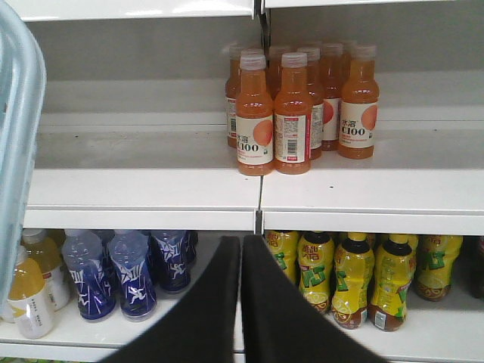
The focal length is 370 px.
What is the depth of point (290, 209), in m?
0.544
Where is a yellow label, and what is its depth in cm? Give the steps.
Pixel: (353, 268)
Edges: (337, 279), (368, 283)
Size in pixels = sqrt((368 - 337)^2 + (283 - 279)^2) = 31 px
Physical size: about 5.3 cm
Depth = focal length * physical size / size in pixels = 370 * 5.3 / 31 = 63.3 cm
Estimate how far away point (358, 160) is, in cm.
67.9
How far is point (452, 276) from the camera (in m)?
0.801
